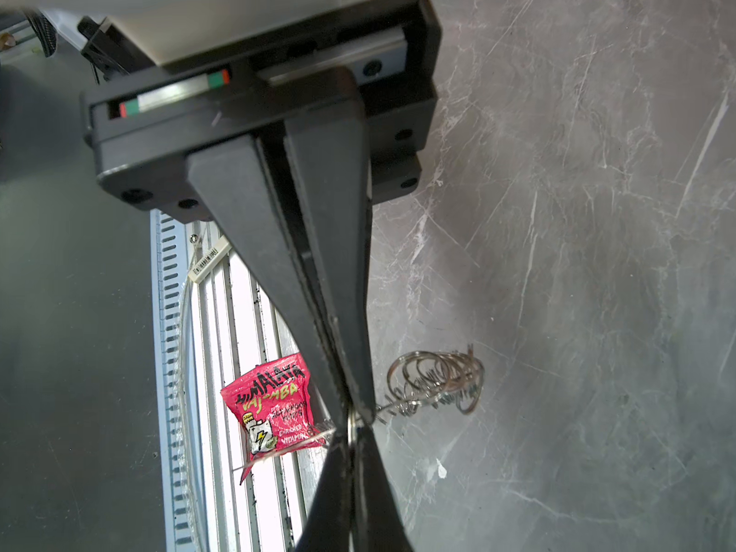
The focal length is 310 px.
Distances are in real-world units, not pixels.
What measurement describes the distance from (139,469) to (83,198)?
1.045 ft

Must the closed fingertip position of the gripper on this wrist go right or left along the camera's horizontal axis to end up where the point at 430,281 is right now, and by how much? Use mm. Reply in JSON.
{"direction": "right", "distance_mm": 63}

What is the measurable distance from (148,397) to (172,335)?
6.2 cm

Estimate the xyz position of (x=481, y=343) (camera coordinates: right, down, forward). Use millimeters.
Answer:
(100, 56, 282)

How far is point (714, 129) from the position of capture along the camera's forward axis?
299 millimetres

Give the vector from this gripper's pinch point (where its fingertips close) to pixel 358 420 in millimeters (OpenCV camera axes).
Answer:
(1, -10, -6)

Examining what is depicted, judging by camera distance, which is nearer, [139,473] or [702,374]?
[702,374]

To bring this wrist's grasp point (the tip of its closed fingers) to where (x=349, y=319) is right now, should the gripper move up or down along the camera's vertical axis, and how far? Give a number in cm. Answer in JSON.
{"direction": "up", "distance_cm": 3.8}

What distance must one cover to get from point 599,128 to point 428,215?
7.31 inches

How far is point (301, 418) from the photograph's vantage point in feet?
0.899

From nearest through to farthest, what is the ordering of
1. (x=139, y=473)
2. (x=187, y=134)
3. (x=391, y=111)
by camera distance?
1. (x=187, y=134)
2. (x=391, y=111)
3. (x=139, y=473)

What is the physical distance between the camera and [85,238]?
366 millimetres

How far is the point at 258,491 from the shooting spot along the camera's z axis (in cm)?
27.6

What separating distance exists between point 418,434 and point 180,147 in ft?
0.878

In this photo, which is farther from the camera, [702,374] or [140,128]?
[702,374]

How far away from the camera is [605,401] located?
26.1 centimetres

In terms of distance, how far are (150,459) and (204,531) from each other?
0.275 ft

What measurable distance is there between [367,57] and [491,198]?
25.8cm

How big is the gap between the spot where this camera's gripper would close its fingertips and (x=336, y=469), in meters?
0.020

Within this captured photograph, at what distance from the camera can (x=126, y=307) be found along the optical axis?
1.104 ft

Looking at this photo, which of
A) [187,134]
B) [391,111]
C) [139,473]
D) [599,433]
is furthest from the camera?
[139,473]

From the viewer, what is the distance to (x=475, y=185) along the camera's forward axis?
12.47 inches

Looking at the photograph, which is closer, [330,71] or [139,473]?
[330,71]

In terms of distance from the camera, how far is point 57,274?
0.359 m

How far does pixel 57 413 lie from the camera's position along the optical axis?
31.9 cm

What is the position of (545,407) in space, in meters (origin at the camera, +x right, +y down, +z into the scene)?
(0.146, 0.101, 0.265)

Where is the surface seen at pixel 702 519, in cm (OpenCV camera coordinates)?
(23.9, 16.2, 23.7)
